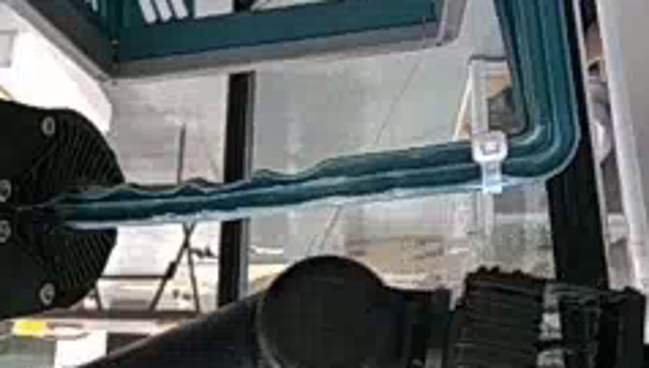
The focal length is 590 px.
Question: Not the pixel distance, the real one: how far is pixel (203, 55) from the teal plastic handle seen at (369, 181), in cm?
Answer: 28.0 cm

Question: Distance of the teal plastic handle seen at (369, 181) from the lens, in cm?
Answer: 18.2 cm

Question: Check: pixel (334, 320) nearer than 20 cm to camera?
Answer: nope

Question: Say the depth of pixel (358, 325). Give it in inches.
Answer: 11.7 in

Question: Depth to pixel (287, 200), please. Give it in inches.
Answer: 7.3 in

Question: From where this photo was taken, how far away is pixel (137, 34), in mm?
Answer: 435 mm

